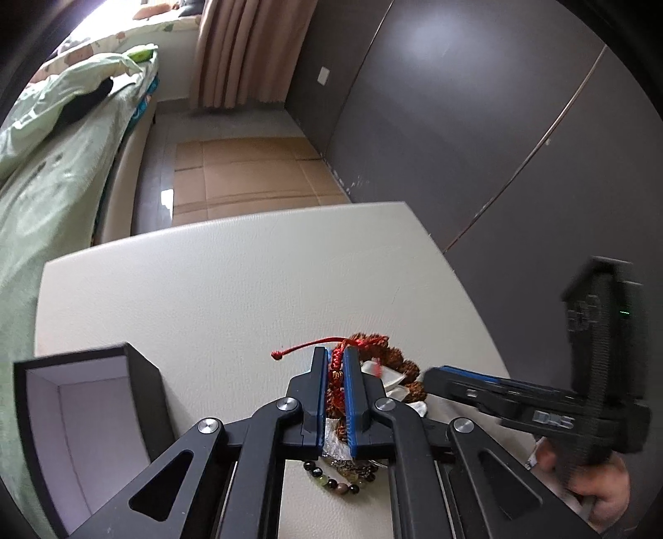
- Judge whether point 262,159 lies more than 80 cm away from the camera. Yes or no?
= Yes
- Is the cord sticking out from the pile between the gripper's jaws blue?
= No, the cord sticking out from the pile is red.
- What depth does the camera see the small beads at 332,483 at? Report lengths in cm. A rough figure will do.
= 13
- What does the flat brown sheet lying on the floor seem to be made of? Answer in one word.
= Cardboard
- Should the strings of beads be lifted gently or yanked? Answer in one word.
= Gently
